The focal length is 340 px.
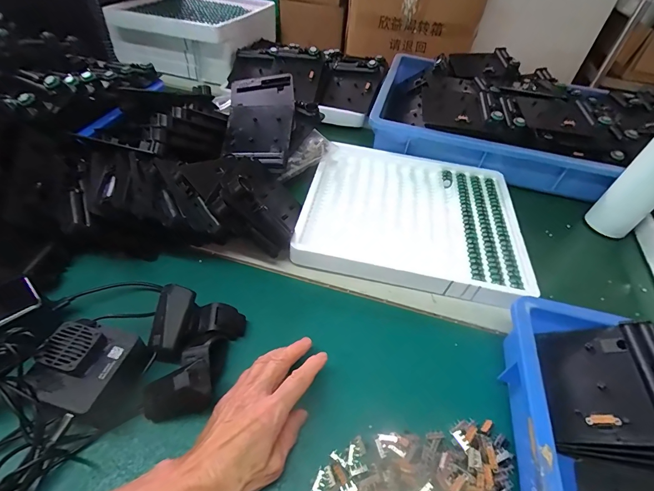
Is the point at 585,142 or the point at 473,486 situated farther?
the point at 585,142

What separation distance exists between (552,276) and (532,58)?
70.92 inches

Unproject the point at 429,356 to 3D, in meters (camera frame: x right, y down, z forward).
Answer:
(0.120, 0.129, 0.398)

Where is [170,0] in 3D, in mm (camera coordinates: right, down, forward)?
(-431, -673, 939)

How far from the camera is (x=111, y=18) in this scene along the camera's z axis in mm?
766

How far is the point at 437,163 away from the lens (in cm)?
63.7

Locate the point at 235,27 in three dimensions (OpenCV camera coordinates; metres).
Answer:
(-0.213, -0.506, 0.795)

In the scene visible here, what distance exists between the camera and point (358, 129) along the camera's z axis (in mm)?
733

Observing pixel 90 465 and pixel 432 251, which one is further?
pixel 432 251

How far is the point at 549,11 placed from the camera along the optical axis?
1.74 metres

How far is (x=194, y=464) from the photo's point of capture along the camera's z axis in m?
0.27

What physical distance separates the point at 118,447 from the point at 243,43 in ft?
2.86

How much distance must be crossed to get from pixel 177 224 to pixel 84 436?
0.22 m

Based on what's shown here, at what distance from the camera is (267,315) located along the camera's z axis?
0.41 m

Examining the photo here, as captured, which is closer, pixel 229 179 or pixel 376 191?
pixel 229 179

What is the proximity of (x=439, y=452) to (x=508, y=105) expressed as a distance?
595 mm

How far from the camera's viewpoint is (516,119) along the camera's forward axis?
58.5cm

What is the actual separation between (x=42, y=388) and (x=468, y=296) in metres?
0.45

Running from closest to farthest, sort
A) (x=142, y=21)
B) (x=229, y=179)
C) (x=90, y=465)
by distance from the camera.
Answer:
(x=90, y=465)
(x=229, y=179)
(x=142, y=21)

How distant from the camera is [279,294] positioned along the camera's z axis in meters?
0.43

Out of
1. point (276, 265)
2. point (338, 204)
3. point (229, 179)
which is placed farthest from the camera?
point (338, 204)

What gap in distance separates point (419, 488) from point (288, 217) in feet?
1.12

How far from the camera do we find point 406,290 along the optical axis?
0.44m
